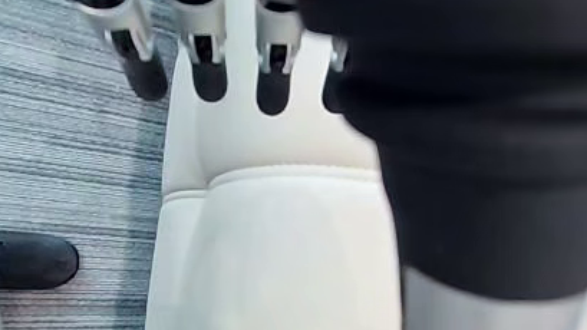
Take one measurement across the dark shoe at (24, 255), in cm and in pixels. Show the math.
Actual size ≈ 6.4 cm
Opposite edges: (24, 233), (24, 289)
Size in pixels = 289 − 233 = 56 px
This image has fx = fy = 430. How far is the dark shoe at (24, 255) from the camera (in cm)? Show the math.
Depth = focal length × actual size / size in pixels = 430 × 6.4 / 56 = 49.1 cm
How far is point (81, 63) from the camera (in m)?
0.56
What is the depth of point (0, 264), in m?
0.49
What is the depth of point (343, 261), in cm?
27.6
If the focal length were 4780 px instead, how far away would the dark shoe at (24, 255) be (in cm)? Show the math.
Depth = focal length × actual size / size in pixels = 4780 × 6.4 / 56 = 546.3 cm
